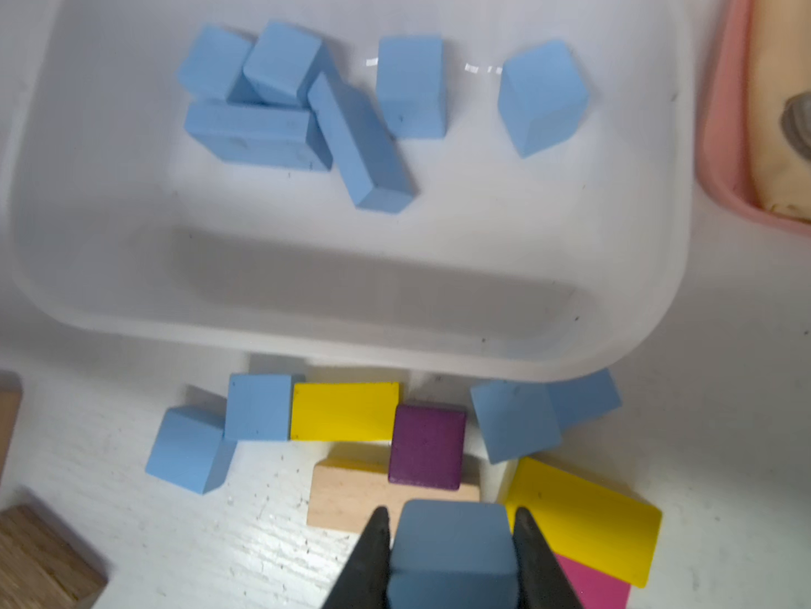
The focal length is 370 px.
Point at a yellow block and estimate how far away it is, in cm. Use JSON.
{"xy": [603, 529], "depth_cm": 14.4}
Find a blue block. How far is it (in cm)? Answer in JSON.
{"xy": [544, 90], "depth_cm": 16.6}
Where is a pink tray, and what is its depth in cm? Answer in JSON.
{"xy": [725, 178], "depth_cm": 18.6}
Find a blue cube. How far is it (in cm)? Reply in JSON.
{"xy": [190, 457], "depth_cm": 16.9}
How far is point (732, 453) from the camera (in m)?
0.17
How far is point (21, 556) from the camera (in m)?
0.17
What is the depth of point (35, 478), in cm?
18.7
